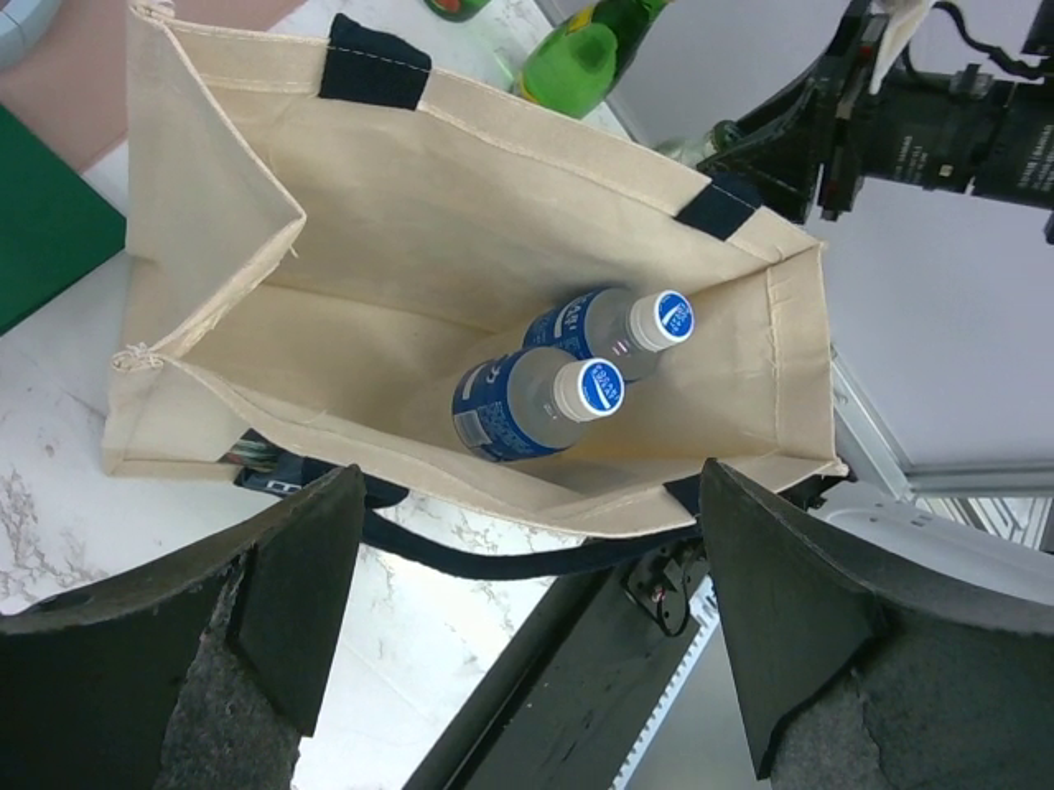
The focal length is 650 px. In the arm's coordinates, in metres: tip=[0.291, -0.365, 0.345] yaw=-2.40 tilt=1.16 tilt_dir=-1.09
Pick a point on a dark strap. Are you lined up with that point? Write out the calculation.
Dark strap: at (371, 66)
Where the gripper would land if lowered vertically: (405, 497)
Gap right in the picture ≈ -0.024 m
Gap up in the picture ≈ 0.153 m
Picture right, in the arm's axes = (cos(yaw), sin(yaw)) = (cos(-2.40), sin(-2.40)) = (-0.737, -0.675)
Picture up, in the arm's axes = (-sin(yaw), cos(yaw)) = (0.675, -0.737)
Move = gap right × picture right + gap up × picture up = -0.024 × (-0.737, -0.675) + 0.153 × (0.675, -0.737) = (0.121, -0.097) m
Goal = tip + move = (0.291, -0.365) + (0.121, -0.097) = (0.412, -0.462) m
Length of the move = √(0.121² + (-0.097)²) = 0.155 m
Lined up (within 0.02 m)? 0.155 ≥ 0.02, so no
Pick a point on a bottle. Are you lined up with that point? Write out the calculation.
Bottle: at (610, 325)
Where the gripper would land if lowered vertically: (405, 497)
Gap right in the picture ≈ 0.147 m
Gap up in the picture ≈ 0.109 m
Picture right, in the arm's axes = (cos(yaw), sin(yaw)) = (cos(-2.40), sin(-2.40)) = (-0.737, -0.675)
Picture up, in the arm's axes = (-sin(yaw), cos(yaw)) = (0.675, -0.737)
Move = gap right × picture right + gap up × picture up = 0.147 × (-0.737, -0.675) + 0.109 × (0.675, -0.737) = (-0.035, -0.180) m
Goal = tip + move = (0.291, -0.365) + (-0.035, -0.180) = (0.256, -0.545) m
Length of the move = √((-0.035)² + (-0.180)²) = 0.183 m
Lined up (within 0.02 m)? 0.183 ≥ 0.02, so no
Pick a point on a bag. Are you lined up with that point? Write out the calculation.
Bag: at (353, 213)
Where the gripper would land if lowered vertically: (405, 497)
Gap right in the picture ≈ 0.002 m
Gap up in the picture ≈ 0.161 m
Picture right, in the arm's axes = (cos(yaw), sin(yaw)) = (cos(-2.40), sin(-2.40)) = (-0.737, -0.675)
Picture up, in the arm's axes = (-sin(yaw), cos(yaw)) = (0.675, -0.737)
Move = gap right × picture right + gap up × picture up = 0.002 × (-0.737, -0.675) + 0.161 × (0.675, -0.737) = (0.107, -0.120) m
Goal = tip + move = (0.291, -0.365) + (0.107, -0.120) = (0.398, -0.485) m
Length of the move = √(0.107² + (-0.120)²) = 0.161 m
Lined up (within 0.02 m)? 0.161 ≥ 0.02, so no
